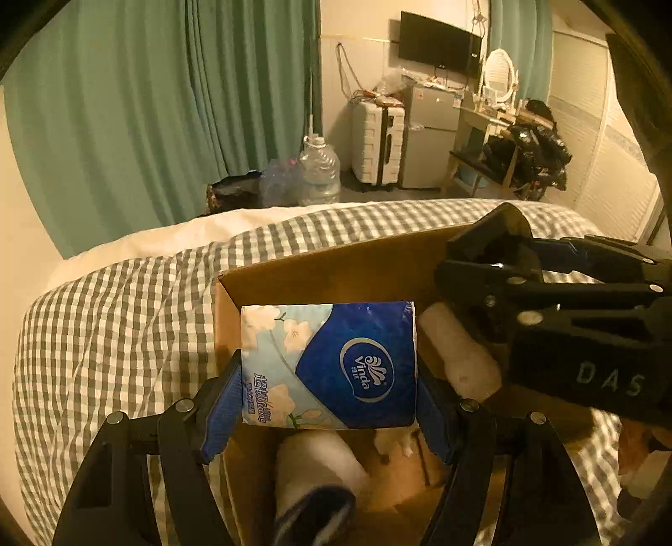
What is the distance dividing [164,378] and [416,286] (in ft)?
0.82

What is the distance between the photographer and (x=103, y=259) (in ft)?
1.38

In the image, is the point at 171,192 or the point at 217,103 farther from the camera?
the point at 217,103

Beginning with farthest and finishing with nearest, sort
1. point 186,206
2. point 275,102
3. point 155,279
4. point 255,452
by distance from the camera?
1. point 275,102
2. point 186,206
3. point 155,279
4. point 255,452

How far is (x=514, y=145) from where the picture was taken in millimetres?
925

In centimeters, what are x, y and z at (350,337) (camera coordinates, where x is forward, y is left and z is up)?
(9.5, -0.9, -1.8)

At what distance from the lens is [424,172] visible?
5.486 feet

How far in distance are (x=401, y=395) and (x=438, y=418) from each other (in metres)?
0.02

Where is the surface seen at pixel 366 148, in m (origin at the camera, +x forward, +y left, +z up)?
(1.508, -0.264, 0.911)

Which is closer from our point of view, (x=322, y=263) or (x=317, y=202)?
(x=322, y=263)

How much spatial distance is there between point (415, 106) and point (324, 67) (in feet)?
2.38

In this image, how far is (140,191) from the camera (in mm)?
867

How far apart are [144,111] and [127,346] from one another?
1.23 meters

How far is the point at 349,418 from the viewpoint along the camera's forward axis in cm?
9.1

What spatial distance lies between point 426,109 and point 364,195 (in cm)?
77.7

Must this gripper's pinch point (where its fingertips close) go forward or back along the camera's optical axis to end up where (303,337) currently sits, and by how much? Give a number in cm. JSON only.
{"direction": "back", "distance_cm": 3.4}

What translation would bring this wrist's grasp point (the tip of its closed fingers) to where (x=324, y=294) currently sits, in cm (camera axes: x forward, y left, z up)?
(6.3, 0.1, 3.0)

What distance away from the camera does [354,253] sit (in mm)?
170

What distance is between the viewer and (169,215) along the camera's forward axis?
45.90 inches

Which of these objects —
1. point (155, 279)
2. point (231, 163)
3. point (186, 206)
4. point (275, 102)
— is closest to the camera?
point (155, 279)

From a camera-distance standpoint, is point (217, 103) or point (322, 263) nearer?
point (322, 263)

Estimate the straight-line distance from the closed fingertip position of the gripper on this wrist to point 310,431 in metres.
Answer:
0.08

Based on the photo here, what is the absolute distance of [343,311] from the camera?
0.10 meters

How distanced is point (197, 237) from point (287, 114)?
1740 mm

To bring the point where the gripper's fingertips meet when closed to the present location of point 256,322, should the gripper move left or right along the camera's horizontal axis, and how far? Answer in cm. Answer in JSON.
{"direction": "left", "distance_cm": 2.8}

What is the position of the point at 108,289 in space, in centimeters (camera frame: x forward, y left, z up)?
(24.8, 28.2, -0.2)

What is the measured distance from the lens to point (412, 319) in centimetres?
9.6
